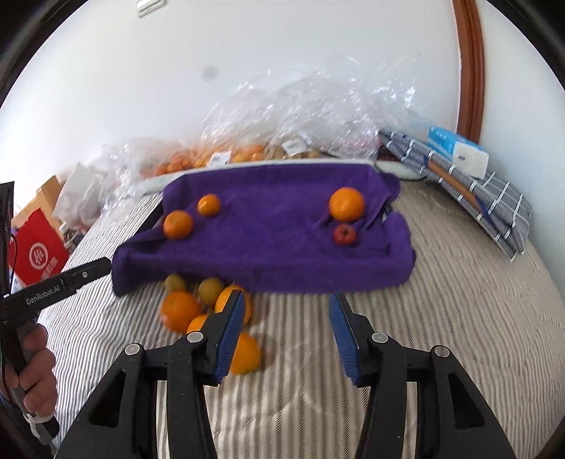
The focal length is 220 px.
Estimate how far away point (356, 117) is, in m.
0.32
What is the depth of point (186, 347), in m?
0.07
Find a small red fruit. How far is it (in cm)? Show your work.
Location: (344, 233)
Endpoints: (333, 234), (356, 234)
Span in pixels = 356 - 333 = 23 px
Physical span ≈ 2.4 cm
Distance from the camera = focal length × physical span / span in pixels = 220 × 2.4 / 23 = 23.0 cm
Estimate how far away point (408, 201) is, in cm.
29.6
